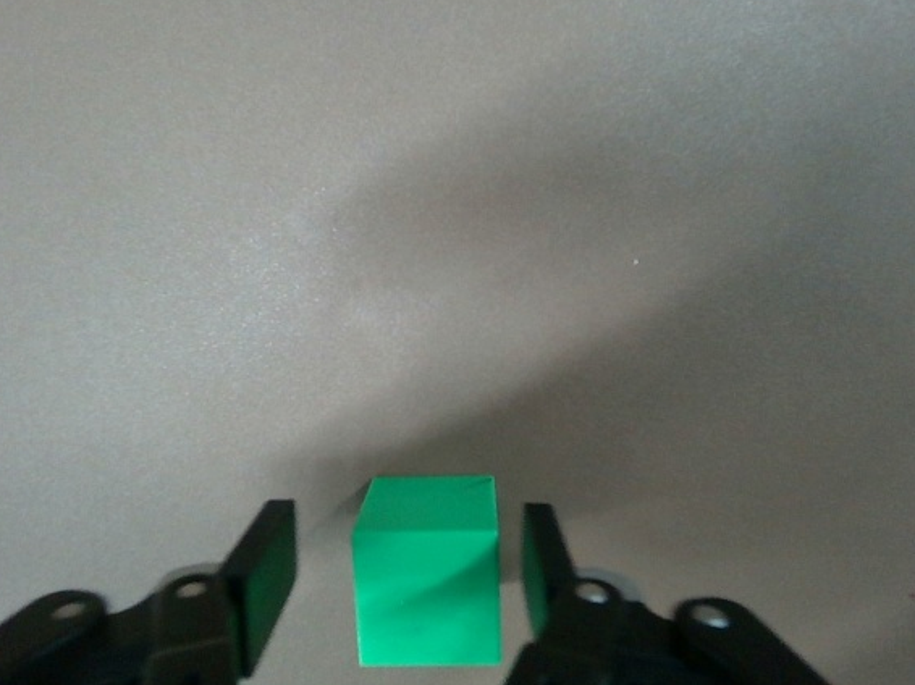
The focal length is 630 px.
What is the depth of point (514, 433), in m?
0.18
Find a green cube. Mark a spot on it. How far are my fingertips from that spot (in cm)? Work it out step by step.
Where the fingertips would meet: pixel (408, 558), depth ≈ 16.4 cm
Green cube: pixel (429, 590), depth ≈ 15.0 cm
Ahead = object depth - fingertip depth = 15.0 - 16.4 = -1.4 cm
Right of the fingertips ≈ 0.6 cm
Down from the fingertips ≈ 0.2 cm
Straight-line distance = √(ahead² + right² + down²) = √((-1.4)² + 0.6² + 0.2²) = 1.5 cm
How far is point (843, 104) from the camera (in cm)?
16.5
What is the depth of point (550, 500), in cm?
18.3
